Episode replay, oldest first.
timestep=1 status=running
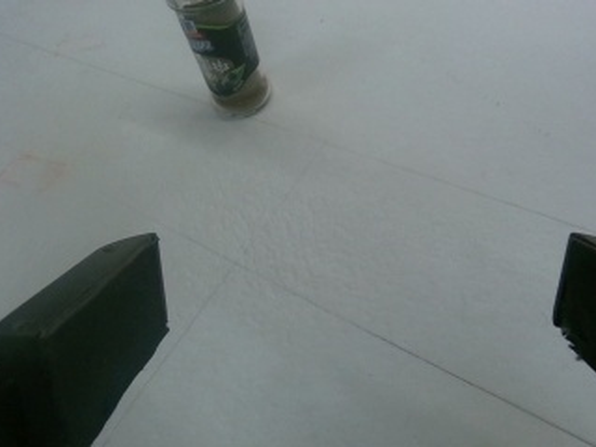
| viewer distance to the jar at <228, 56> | 23.5cm |
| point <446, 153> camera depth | 22.5cm |
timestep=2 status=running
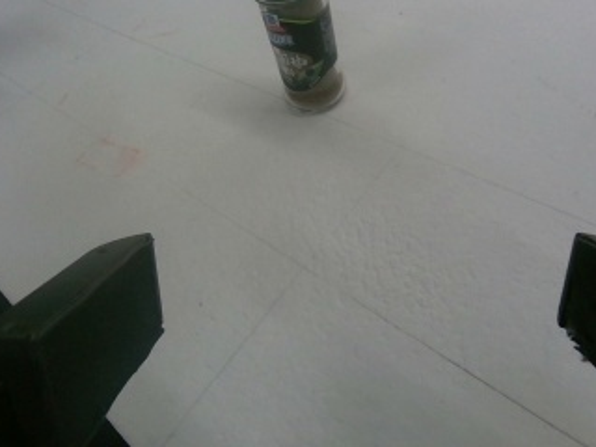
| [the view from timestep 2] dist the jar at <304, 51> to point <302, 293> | 13.2cm |
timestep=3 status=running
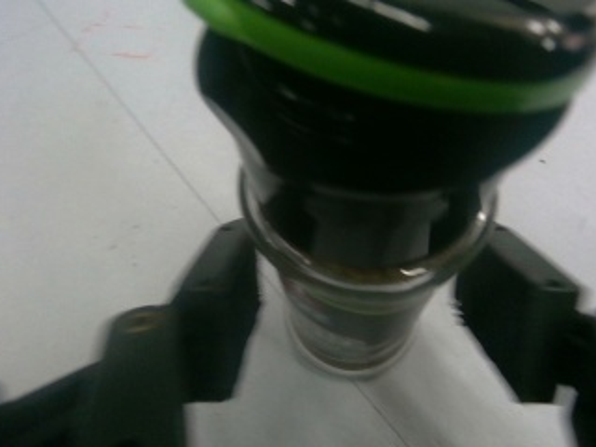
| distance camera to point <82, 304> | 14.4cm |
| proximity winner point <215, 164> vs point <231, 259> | point <231, 259> |
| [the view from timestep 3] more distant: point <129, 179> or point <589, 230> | point <129, 179> |
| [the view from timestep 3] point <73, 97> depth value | 19.7cm |
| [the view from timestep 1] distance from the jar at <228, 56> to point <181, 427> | 19.2cm |
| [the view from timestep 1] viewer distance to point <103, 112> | 30.2cm |
